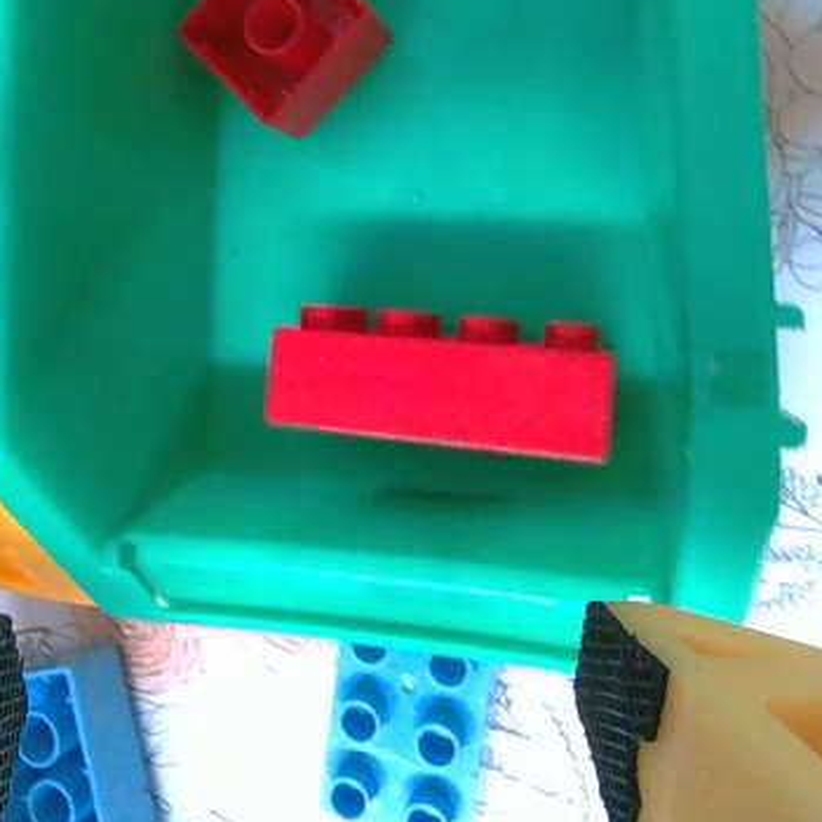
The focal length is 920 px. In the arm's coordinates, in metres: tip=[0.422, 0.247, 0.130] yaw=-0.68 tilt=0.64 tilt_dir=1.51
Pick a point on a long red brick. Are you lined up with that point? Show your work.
Long red brick: pixel (440, 388)
Going straight down, the gripper lands at: (473, 521)
Gap right in the picture ≈ -0.005 m
Gap up in the picture ≈ 0.025 m
Picture right, in the arm's axes = (cos(yaw), sin(yaw)) = (cos(-0.68), sin(-0.68)) = (0.778, -0.629)
Picture up, in the arm's axes = (-sin(yaw), cos(yaw)) = (0.629, 0.778)
Move = gap right × picture right + gap up × picture up = -0.005 × (0.778, -0.629) + 0.025 × (0.629, 0.778) = (0.012, 0.023) m
New position = tip + move = (0.422, 0.247) + (0.012, 0.023) = (0.434, 0.270) m
Length of the move = √(0.012² + 0.023²) = 0.026 m
Lined up (within 0.02 m)? 0.026 ≥ 0.02, so no
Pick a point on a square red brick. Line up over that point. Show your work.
Square red brick: pixel (285, 24)
Going straight down, the gripper lands at: (473, 521)
Gap right in the picture ≈ -0.038 m
Gap up in the picture ≈ 0.101 m
Picture right, in the arm's axes = (cos(yaw), sin(yaw)) = (cos(-0.68), sin(-0.68)) = (0.778, -0.629)
Picture up, in the arm's axes = (-sin(yaw), cos(yaw)) = (0.629, 0.778)
Move = gap right × picture right + gap up × picture up = -0.038 × (0.778, -0.629) + 0.101 × (0.629, 0.778) = (0.034, 0.102) m
New position = tip + move = (0.422, 0.247) + (0.034, 0.102) = (0.456, 0.349) m
Length of the move = √(0.034² + 0.102²) = 0.108 m
Already lined up (within 0.02 m)? 0.108 ≥ 0.02, so no
